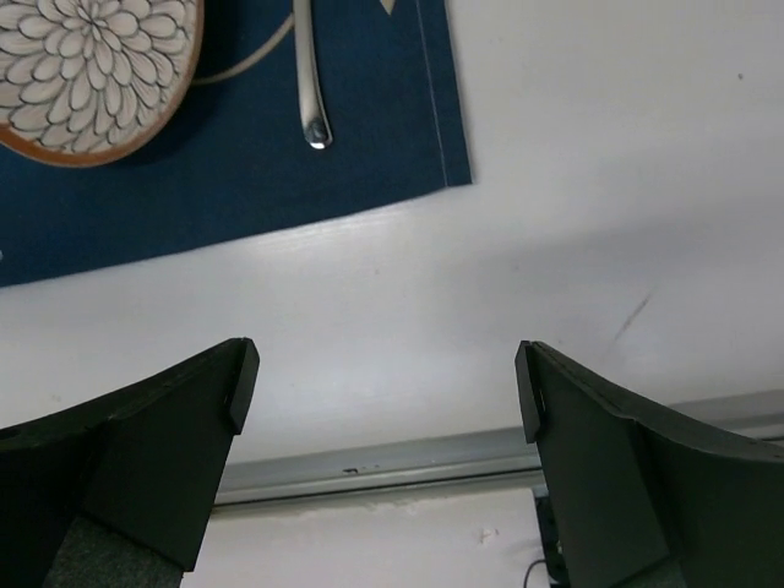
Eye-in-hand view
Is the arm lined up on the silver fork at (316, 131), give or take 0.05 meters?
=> No.
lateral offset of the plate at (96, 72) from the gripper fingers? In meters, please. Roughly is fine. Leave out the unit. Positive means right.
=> -0.22
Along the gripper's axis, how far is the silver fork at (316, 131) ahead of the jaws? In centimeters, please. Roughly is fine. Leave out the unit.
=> 22
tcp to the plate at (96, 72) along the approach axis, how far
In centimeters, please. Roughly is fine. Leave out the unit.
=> 26
